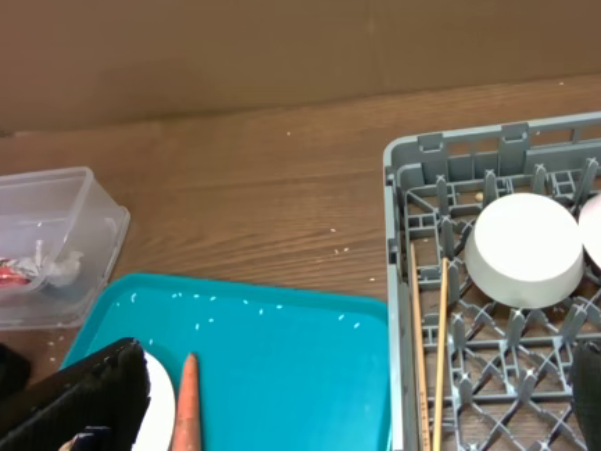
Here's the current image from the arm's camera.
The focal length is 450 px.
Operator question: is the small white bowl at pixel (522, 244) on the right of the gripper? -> yes
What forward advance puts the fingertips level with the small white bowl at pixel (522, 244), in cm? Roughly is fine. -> 30
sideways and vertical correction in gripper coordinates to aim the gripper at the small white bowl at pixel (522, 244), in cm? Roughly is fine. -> 15 to the right / 15 down
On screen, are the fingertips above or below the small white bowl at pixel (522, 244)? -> below
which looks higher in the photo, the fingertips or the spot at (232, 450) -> the fingertips
